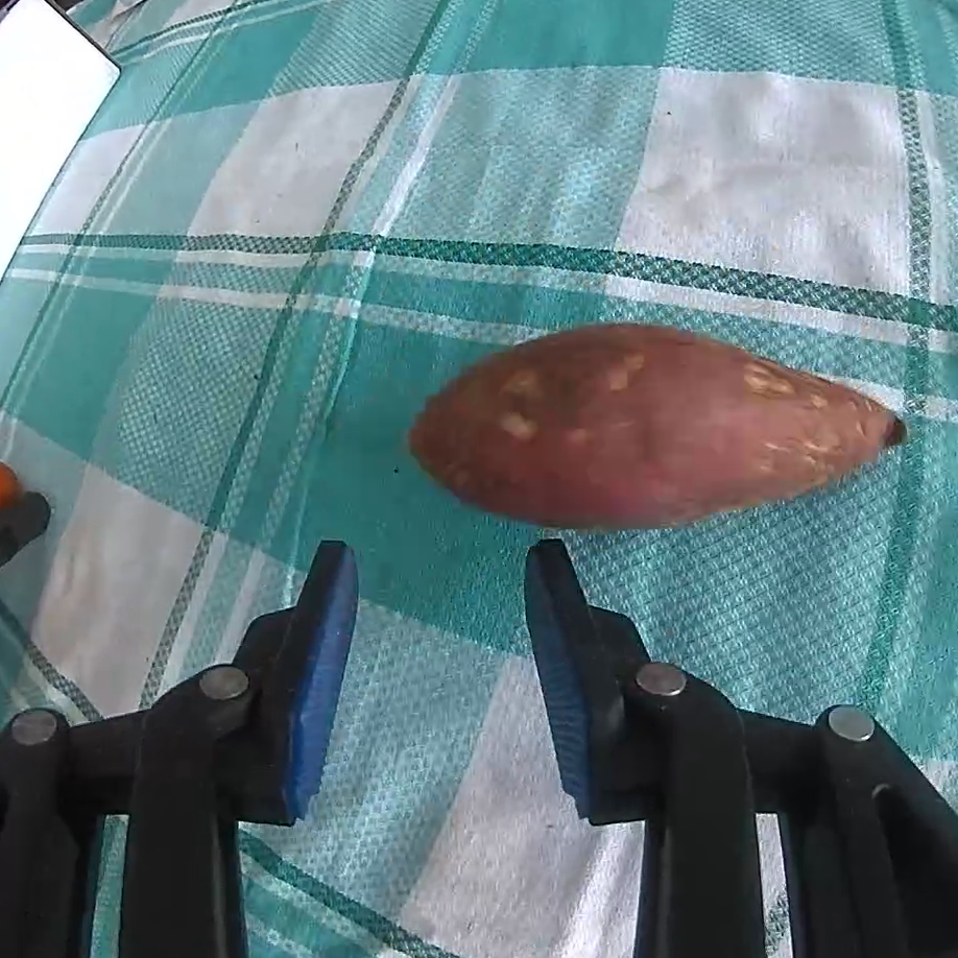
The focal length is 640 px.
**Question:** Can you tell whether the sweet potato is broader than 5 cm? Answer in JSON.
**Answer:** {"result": false}

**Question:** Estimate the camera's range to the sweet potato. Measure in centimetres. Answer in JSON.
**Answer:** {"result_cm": 10.0}

